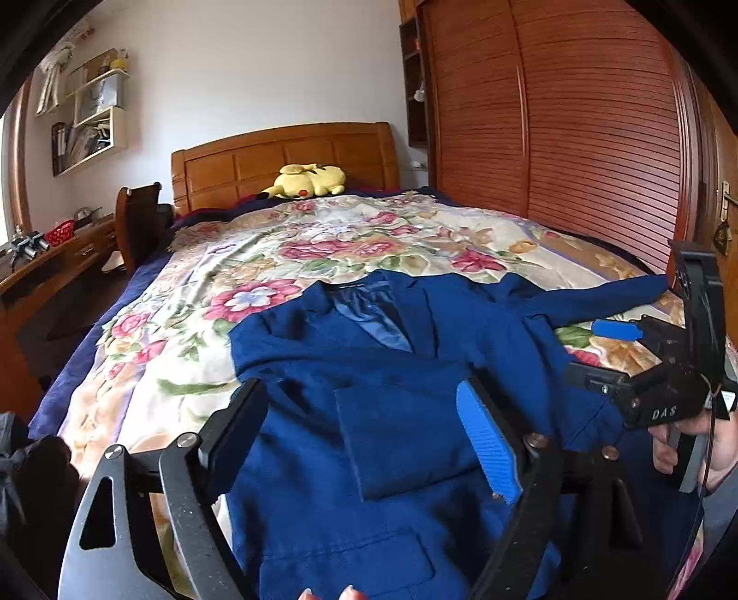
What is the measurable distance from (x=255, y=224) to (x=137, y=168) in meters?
1.096

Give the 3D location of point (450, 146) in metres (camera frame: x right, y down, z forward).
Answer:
(0.494, -0.903, 1.326)

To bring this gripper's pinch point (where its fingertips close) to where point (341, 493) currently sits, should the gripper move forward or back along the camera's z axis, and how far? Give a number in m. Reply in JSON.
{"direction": "forward", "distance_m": 0.073}

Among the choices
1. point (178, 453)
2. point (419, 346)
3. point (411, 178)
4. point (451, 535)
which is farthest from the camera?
point (411, 178)

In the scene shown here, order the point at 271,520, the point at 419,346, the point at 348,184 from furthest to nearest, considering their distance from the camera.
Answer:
the point at 348,184 → the point at 419,346 → the point at 271,520

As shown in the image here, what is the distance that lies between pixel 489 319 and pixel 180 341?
0.526 meters

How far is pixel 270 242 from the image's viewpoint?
0.949m

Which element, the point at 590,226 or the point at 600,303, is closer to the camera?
the point at 600,303

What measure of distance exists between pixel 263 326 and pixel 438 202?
1195 millimetres

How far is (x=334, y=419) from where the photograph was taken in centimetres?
26.9

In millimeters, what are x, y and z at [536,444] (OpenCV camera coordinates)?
(50, 38, 63)

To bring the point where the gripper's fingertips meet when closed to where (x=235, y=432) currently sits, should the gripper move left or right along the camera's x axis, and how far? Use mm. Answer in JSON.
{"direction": "left", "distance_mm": 43}

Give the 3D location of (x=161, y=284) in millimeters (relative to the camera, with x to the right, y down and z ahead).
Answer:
(-606, -77, 704)

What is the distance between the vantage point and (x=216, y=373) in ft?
1.182

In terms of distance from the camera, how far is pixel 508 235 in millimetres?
736

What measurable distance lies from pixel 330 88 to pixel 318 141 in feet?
1.402

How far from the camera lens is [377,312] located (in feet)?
1.470

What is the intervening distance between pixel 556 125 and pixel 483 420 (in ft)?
3.761

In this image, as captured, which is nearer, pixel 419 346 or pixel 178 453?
pixel 178 453

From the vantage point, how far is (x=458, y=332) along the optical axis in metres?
0.405

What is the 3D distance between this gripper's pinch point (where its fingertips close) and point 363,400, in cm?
14.8

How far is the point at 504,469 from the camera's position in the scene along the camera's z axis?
0.201 ft

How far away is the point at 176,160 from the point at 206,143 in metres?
0.217

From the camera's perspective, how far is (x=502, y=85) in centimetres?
82.1

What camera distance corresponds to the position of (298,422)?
257mm

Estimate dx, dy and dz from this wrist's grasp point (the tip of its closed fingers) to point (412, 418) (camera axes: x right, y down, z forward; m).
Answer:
(0.046, 0.063, 0.110)

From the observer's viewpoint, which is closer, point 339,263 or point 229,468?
point 229,468
